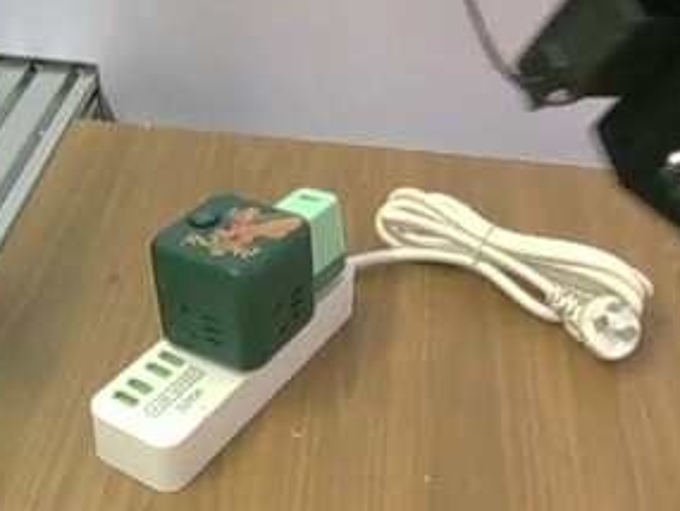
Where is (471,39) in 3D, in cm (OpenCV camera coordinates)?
(9.8, -15.9, 68.4)

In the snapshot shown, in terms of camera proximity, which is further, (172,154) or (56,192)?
(172,154)

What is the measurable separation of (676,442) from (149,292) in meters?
0.298

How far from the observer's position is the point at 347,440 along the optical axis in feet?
1.506

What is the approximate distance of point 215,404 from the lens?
432 millimetres

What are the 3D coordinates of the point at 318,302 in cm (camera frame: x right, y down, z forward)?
(-1.0, 2.4, 48.8)

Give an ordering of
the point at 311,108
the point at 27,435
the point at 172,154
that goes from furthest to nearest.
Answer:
the point at 311,108, the point at 172,154, the point at 27,435

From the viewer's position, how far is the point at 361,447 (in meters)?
0.455

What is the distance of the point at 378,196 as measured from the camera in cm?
62.7

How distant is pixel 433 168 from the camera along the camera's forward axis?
2.170 feet

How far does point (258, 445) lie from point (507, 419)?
125mm

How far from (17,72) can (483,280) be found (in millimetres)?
391

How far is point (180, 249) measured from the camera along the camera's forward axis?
42.1cm

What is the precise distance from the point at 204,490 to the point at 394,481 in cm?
8.7

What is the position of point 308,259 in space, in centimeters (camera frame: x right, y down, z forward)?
(-1.3, 0.2, 45.1)

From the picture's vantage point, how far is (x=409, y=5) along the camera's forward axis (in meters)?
0.674

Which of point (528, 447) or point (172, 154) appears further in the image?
point (172, 154)

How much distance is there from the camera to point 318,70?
712 mm

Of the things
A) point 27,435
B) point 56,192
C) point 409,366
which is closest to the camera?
point 27,435

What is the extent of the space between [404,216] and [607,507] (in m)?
0.211

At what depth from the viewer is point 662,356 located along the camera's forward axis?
0.517 meters

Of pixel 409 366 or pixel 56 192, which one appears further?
pixel 56 192
